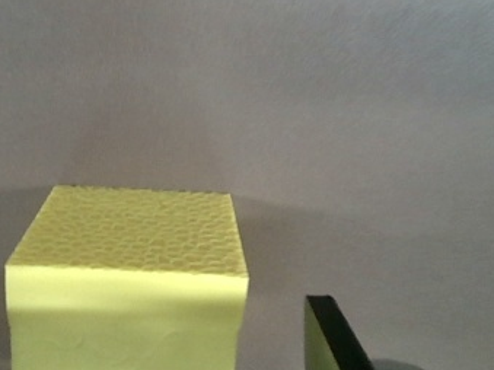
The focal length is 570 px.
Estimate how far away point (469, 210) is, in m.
0.196
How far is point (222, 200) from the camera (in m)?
0.189
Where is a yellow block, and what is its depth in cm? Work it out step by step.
Location: (127, 280)
Endpoints: (9, 319), (241, 319)
Size in the image = 241 - 9 = 232 px
Real size ~ 5.4 cm
Distance from the camera = focal length * real size / size in the image = 570 * 5.4 / 232 = 13.3 cm
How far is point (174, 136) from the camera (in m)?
0.191
